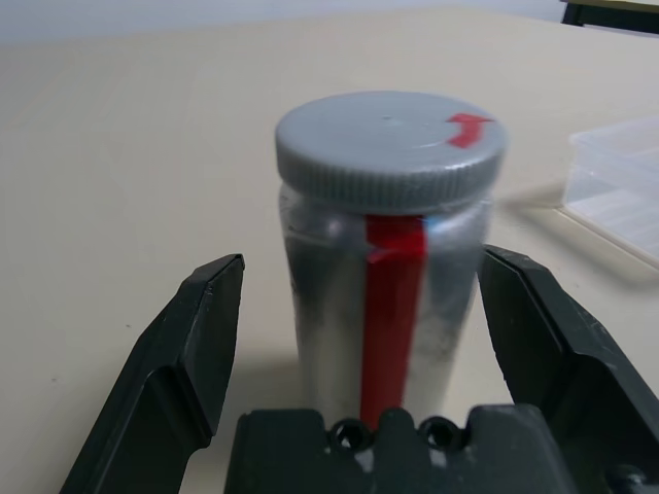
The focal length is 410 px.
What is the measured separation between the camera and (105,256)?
0.25m

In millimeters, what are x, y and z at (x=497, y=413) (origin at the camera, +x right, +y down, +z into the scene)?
(26, 26, 63)

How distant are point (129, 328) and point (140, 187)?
15.6cm

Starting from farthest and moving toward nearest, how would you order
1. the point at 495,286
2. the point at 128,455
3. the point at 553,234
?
the point at 553,234
the point at 495,286
the point at 128,455

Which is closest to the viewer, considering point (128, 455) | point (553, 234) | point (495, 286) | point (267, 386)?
point (128, 455)

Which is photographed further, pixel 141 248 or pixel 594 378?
pixel 141 248

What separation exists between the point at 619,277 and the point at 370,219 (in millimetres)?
205

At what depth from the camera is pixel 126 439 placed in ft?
0.22

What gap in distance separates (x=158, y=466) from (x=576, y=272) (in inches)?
8.95

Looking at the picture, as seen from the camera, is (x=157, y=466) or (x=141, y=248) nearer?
(x=157, y=466)

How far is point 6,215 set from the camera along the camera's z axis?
285 mm

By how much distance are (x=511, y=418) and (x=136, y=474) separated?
6.2 centimetres

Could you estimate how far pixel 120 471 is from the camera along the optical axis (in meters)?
0.06

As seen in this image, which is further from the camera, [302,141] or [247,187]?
[247,187]

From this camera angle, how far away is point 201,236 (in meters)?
0.26

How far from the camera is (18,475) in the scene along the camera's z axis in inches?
5.60

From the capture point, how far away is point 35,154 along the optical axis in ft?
1.22

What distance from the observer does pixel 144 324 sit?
201 millimetres

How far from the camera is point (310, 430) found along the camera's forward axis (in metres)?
0.06

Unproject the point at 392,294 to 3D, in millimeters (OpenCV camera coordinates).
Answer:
(13, 10, 89)

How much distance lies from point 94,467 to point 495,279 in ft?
0.31

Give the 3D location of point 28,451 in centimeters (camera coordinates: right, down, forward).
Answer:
(-11.3, 7.5, 14.9)
